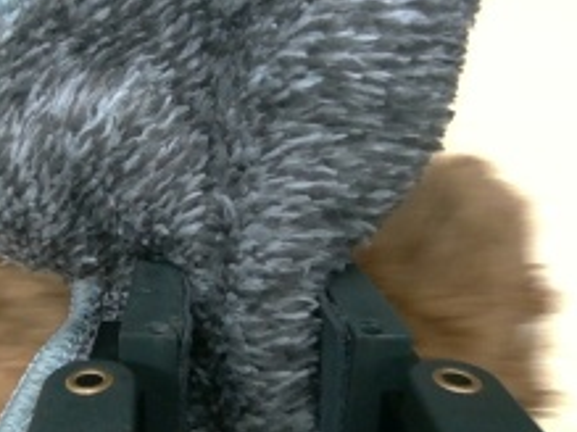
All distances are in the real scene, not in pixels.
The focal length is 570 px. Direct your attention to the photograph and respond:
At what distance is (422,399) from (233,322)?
3.1 centimetres

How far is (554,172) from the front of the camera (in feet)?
0.892

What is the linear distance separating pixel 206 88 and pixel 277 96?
14 millimetres

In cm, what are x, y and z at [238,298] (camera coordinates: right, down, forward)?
(-0.8, 1.3, 8.9)

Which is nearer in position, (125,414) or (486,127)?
(125,414)

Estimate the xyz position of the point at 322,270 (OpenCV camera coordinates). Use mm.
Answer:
(5, 8, 91)

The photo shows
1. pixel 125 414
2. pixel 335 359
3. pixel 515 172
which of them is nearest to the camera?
pixel 125 414

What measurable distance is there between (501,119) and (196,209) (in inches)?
8.77

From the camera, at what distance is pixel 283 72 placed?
0.086 meters

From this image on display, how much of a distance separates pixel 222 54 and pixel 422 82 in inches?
1.20

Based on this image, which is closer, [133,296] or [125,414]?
[125,414]

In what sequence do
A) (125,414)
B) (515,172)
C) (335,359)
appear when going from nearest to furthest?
(125,414) < (335,359) < (515,172)

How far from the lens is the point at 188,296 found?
9.1 centimetres

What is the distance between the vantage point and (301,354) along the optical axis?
8.9 centimetres

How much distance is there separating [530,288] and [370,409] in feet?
0.597

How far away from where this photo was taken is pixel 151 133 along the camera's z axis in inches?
3.61

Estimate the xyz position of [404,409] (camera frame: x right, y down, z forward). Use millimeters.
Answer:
(14, 25, 75)

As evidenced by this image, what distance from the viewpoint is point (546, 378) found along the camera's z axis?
0.752 feet

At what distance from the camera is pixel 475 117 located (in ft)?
0.926

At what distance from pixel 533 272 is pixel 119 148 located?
0.666ft

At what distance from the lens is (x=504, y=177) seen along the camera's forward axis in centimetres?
26.8

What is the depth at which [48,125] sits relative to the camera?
90 mm

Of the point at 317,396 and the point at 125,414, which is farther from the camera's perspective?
the point at 317,396
